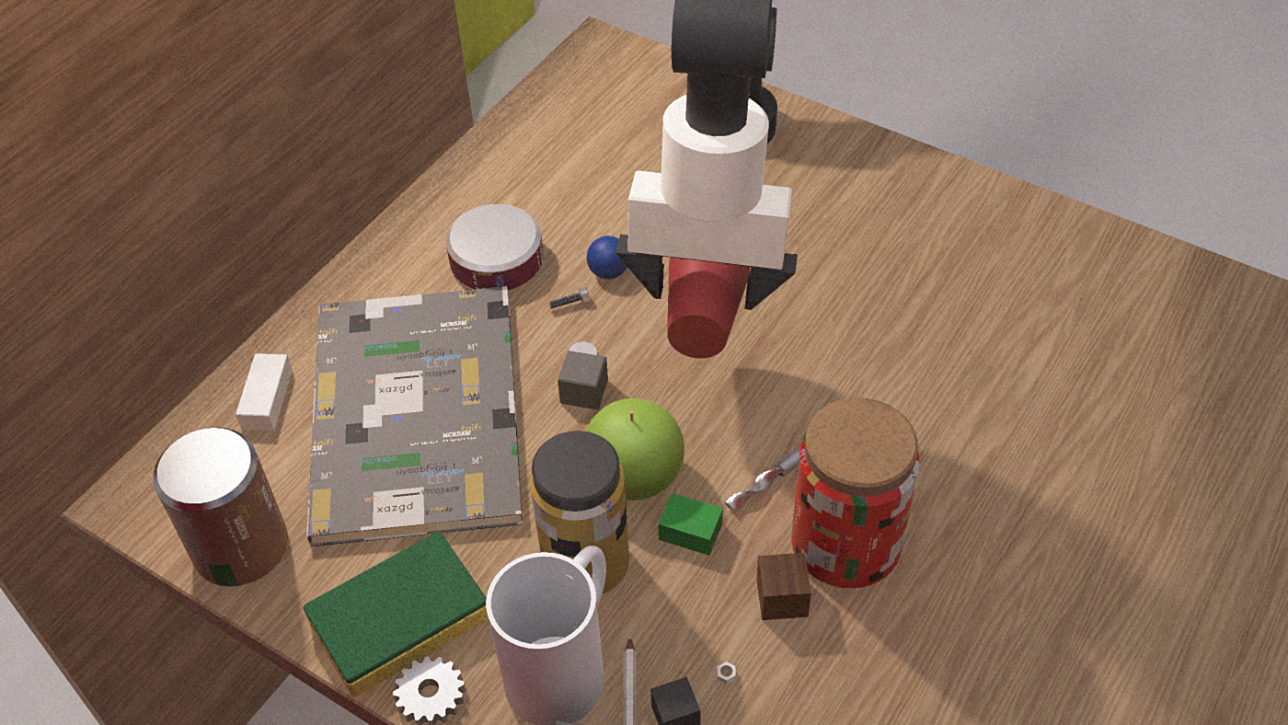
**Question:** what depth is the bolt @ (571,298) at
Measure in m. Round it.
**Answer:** 1.2

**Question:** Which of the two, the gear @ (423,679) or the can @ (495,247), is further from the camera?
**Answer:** can

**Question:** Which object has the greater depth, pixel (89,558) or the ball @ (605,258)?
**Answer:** pixel (89,558)

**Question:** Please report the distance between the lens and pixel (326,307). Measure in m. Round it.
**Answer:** 1.2

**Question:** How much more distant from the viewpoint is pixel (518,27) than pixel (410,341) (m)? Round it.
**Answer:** 1.7

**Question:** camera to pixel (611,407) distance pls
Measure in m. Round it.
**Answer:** 1.1

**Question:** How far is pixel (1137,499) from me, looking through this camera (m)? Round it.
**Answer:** 1.1

